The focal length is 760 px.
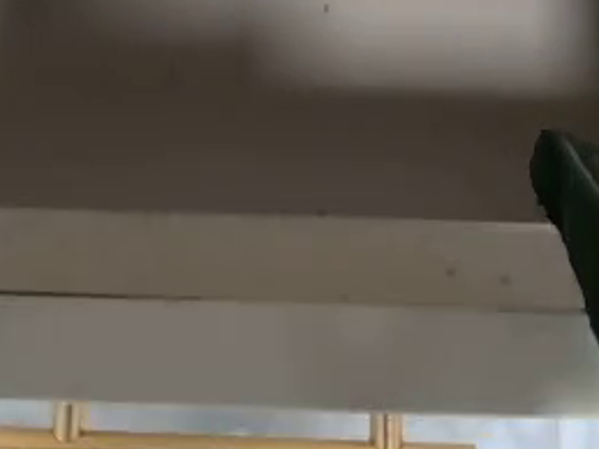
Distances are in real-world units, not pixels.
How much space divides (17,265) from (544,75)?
23.5 cm

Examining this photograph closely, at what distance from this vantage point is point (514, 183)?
12.03 inches

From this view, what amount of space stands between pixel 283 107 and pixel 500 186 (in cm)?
8.9

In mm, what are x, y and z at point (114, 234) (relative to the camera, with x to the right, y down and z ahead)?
(-33, 2, 134)

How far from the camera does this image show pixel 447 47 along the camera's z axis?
11.86 inches

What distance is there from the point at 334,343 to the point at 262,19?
193 millimetres

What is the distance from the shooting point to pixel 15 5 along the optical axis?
0.940 ft

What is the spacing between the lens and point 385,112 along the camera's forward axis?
29.8 cm

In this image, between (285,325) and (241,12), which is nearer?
(285,325)

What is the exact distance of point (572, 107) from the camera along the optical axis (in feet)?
0.996

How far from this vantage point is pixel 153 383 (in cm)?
12.9

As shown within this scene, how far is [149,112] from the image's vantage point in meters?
0.288

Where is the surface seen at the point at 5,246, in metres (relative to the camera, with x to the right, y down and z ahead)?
(-0.052, 0.004, 0.129)

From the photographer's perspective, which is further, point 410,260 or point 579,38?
point 579,38

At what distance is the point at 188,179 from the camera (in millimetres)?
286

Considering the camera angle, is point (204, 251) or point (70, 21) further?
point (70, 21)

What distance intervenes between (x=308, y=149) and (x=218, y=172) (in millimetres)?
36
